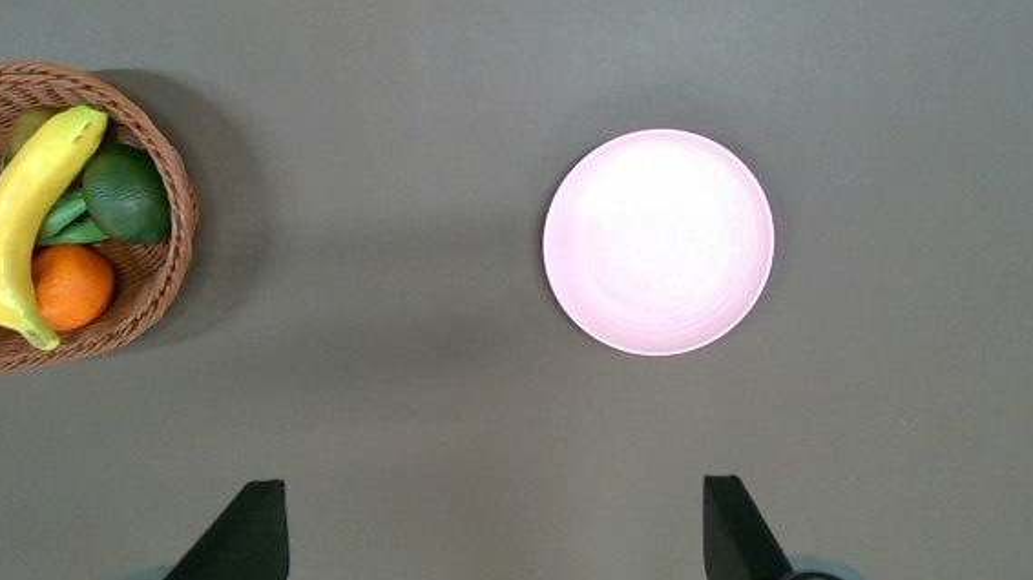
1. How far is the banana from me, looking through this camera, in cm?
53.5
2. I'd like to know the width of the plate located at column 657, row 234. Use cm.
20.1
3. How wide is the green fruit located at column 126, row 197 where the fingers would close on it, in cm?
6.1
